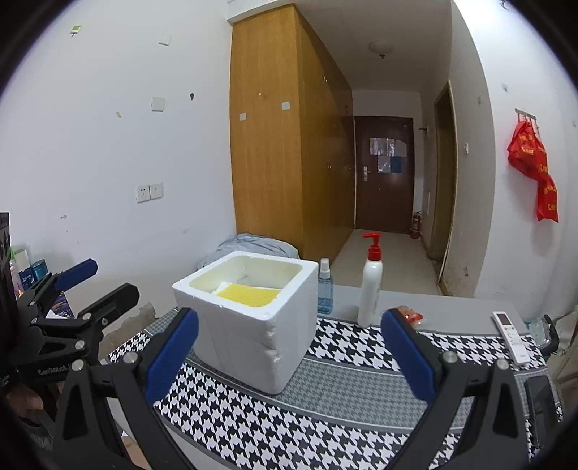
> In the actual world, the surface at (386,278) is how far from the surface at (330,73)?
~2.32 metres
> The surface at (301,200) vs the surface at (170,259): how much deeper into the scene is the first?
Depth difference is 0.27 metres.
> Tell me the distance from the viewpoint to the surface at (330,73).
Estimated at 1.87 metres.
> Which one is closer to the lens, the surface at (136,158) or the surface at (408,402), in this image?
Looks like the surface at (408,402).
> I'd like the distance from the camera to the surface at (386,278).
2.14 metres from the camera.
